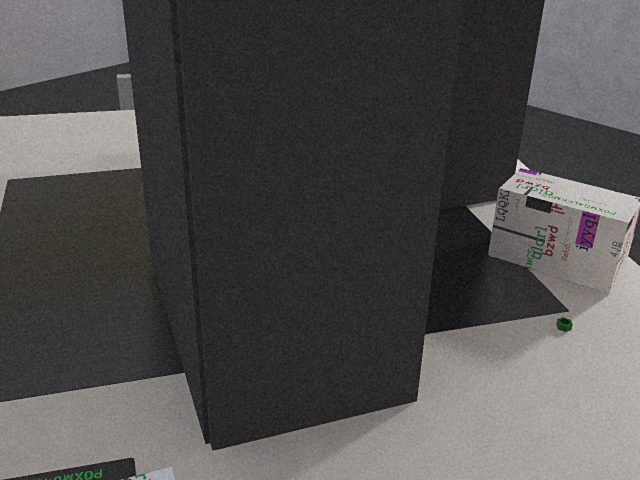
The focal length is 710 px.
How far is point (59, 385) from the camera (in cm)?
58.6
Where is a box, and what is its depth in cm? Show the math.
Location: (564, 228)
Opposite edges: (495, 213), (629, 246)
Apparent span = √((629 - 495)² + (246 - 213)²) = 138 px
Real span ≈ 13.5 cm
Distance from the camera = focal length × real span / apparent span = 710 × 13.5 / 138 = 69.5 cm
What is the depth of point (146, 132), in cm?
60.0
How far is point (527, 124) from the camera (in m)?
3.749
